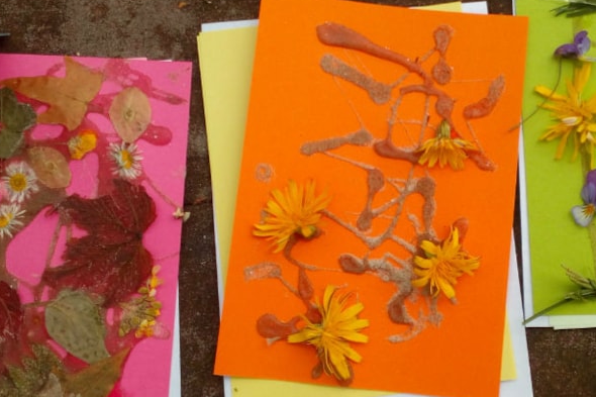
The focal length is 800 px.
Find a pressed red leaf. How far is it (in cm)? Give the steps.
Pixel: (106, 243)
Edges: (88, 290), (130, 183)
Apparent size = √((130 − 88)² + (290 − 183)²) = 115 px
Real size ≈ 6.2 cm
Distance from the camera = focal length × real size / apparent size = 800 × 6.2 / 115 = 43.1 cm
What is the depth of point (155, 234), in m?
0.430
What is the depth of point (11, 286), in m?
0.424
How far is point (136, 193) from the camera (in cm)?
43.0
